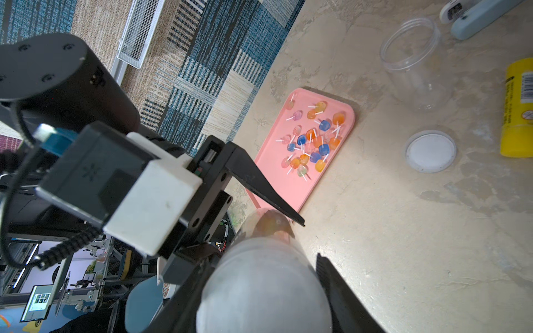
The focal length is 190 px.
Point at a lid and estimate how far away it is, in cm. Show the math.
Location: (430, 148)
Edge pixels: (430, 130), (430, 172)
Size in the image = 172 - 130 = 42 px
True size: about 5.7 cm
Distance from the camera = focal length * true size / size in the image = 190 * 5.7 / 42 = 25.8 cm
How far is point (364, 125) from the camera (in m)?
0.35
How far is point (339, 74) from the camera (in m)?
0.42
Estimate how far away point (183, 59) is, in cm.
60.2
